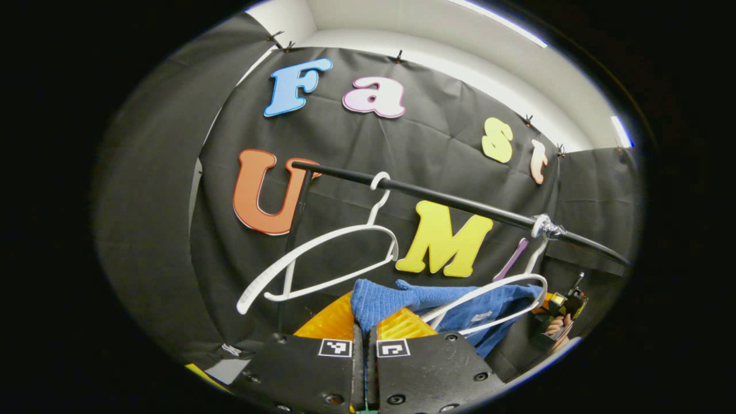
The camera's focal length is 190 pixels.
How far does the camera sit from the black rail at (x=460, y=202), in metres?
0.20 m.

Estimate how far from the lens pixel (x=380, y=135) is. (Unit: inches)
21 in.

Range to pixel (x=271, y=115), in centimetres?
50 cm.

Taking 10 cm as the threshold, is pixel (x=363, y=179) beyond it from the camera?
Yep.

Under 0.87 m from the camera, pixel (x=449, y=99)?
Yep.

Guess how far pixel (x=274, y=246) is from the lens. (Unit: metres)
0.54 m.

